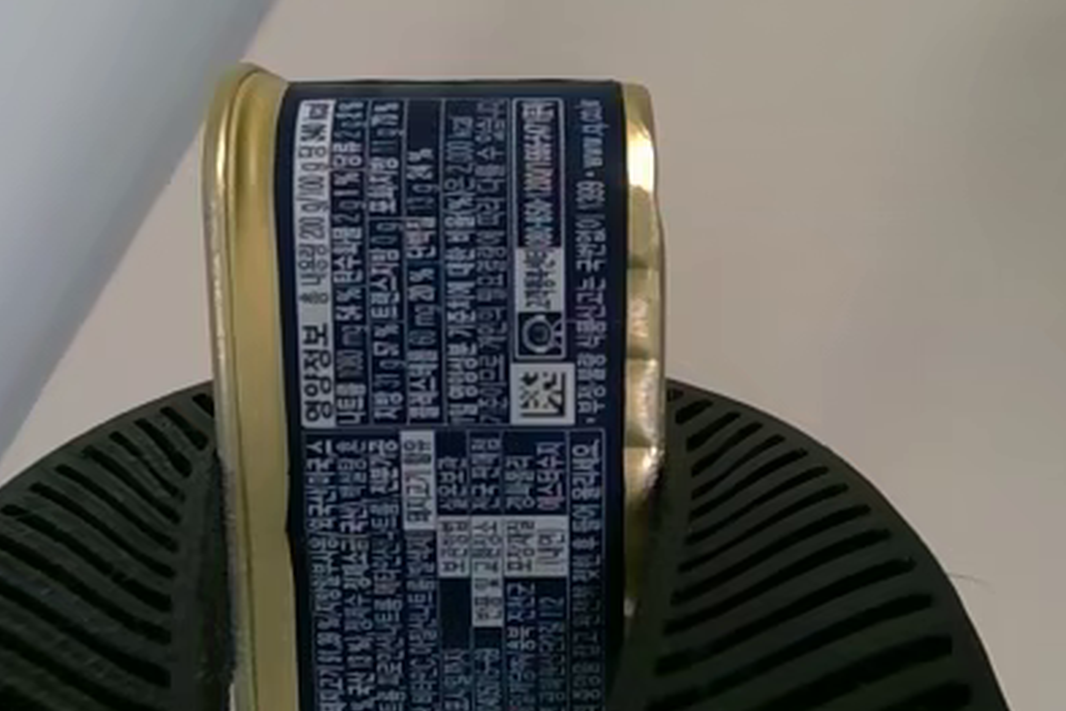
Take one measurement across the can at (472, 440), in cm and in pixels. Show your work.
Actual span ≈ 4.7 cm
Edge pixels: (223, 455), (662, 430)
Span in the image = sqrt((662 - 223)^2 + (455 - 430)^2) = 440 px
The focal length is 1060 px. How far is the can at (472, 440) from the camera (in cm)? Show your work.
Depth = focal length * actual span / span in the image = 1060 * 4.7 / 440 = 11.3 cm
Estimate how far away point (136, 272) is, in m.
0.49
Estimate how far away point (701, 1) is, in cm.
42.2
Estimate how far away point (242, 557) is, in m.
0.11
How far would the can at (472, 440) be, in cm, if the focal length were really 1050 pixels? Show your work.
Depth = focal length * actual span / span in the image = 1050 * 4.7 / 440 = 11.2 cm
